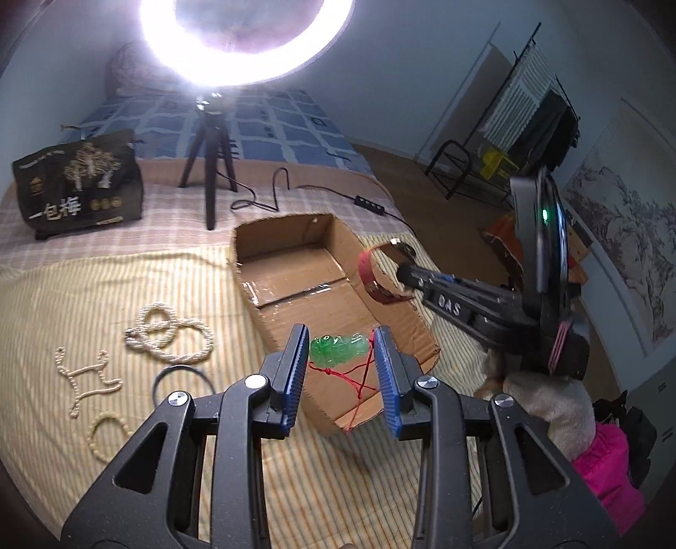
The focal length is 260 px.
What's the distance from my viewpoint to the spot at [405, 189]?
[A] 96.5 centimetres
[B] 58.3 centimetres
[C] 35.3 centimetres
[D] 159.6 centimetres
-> D
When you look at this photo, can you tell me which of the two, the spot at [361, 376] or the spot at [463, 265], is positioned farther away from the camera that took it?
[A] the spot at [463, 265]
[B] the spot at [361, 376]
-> A
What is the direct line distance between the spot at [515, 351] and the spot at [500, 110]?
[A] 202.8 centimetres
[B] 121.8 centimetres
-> A
